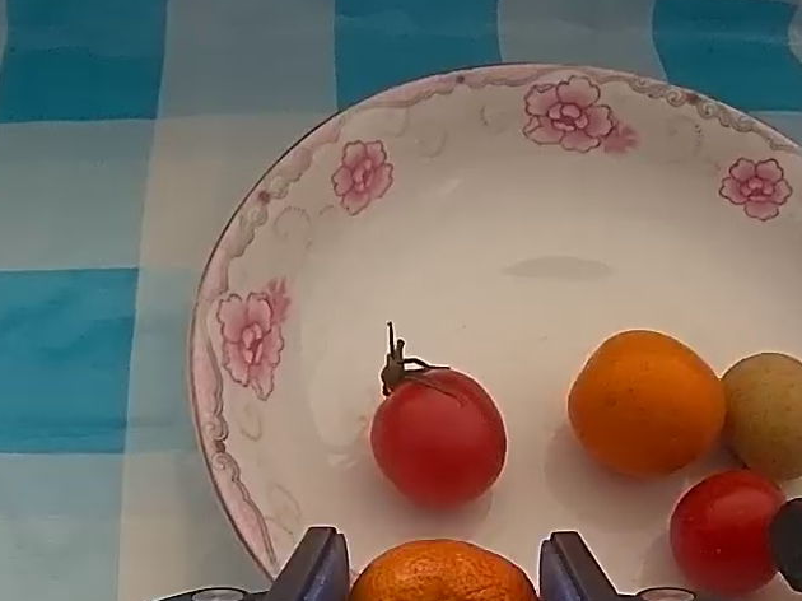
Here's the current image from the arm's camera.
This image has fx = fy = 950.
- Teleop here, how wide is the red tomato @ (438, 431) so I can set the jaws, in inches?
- I'd say 1.1 in.
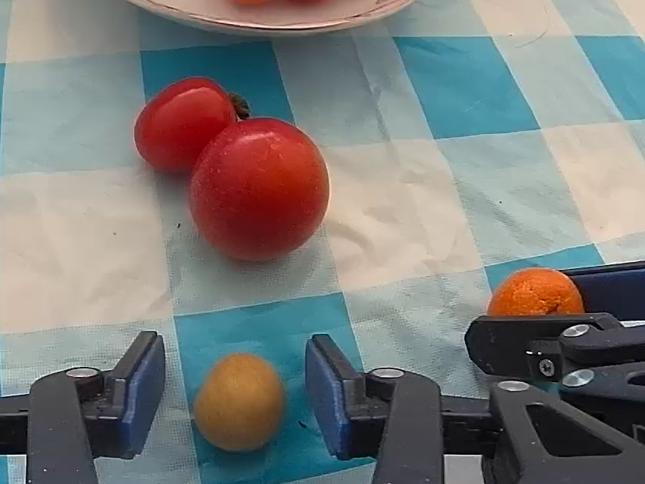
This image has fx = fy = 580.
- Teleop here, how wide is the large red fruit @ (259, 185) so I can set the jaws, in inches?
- I'd say 1.6 in.
